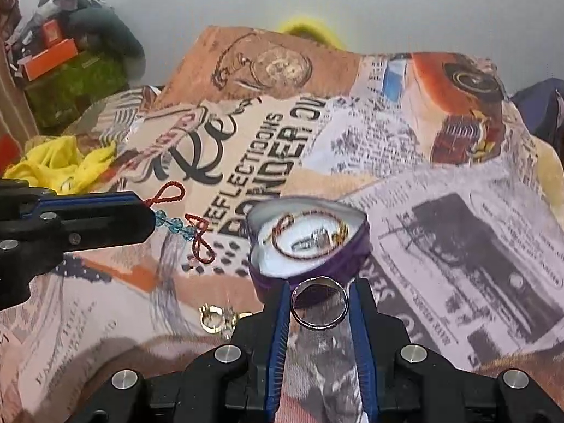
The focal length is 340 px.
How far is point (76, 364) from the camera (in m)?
0.180
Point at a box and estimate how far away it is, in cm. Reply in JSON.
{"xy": [358, 254], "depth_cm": 25.8}
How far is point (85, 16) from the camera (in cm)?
116.9
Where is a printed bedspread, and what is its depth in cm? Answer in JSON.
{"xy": [462, 229], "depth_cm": 28.3}
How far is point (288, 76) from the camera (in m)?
0.653
